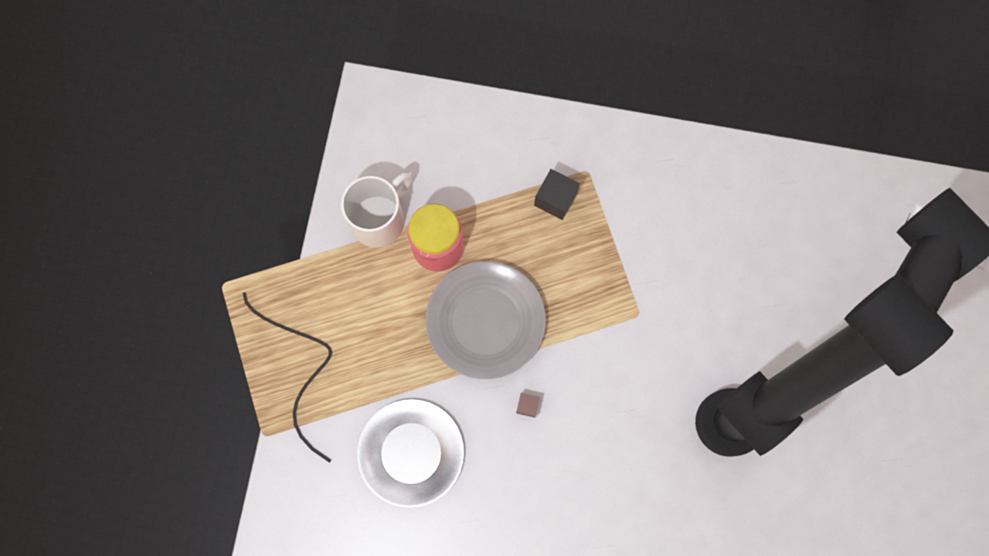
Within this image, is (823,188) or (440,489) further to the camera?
(823,188)

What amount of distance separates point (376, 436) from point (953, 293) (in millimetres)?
871

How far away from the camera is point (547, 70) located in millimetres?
2249

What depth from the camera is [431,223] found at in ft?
4.645

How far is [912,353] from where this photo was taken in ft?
3.386

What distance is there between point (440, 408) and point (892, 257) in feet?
2.314

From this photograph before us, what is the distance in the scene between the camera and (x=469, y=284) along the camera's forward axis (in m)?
1.506

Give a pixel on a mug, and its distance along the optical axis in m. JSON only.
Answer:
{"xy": [375, 209], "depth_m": 1.535}

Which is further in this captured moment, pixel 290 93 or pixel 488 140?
pixel 290 93

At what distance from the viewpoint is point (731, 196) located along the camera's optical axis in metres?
1.545

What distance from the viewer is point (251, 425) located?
6.846ft

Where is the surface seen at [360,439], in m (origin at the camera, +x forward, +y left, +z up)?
(1.454, 0.190, -0.228)

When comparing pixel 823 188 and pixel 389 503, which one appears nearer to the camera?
pixel 389 503

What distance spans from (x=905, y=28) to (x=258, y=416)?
1.661 m

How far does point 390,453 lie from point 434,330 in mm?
186

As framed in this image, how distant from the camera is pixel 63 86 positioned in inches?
88.21

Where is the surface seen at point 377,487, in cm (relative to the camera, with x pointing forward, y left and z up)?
(144.1, 16.5, -29.5)

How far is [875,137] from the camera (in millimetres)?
2216
